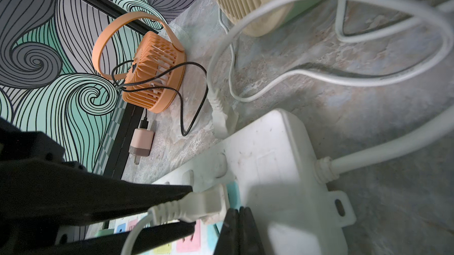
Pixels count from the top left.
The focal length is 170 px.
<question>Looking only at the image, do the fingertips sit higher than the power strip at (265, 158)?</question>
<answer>No.</answer>
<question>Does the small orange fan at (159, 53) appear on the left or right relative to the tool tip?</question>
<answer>Left.</answer>
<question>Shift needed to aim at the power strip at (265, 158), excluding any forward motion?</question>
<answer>Right 17 millimeters / up 26 millimeters.</answer>
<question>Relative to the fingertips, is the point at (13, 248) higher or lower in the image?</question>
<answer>Lower.</answer>
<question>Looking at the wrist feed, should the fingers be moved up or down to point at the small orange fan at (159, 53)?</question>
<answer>Up.</answer>
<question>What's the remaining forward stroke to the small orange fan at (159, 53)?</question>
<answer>About 240 millimeters.</answer>
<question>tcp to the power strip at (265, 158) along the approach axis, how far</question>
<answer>About 15 millimeters.</answer>
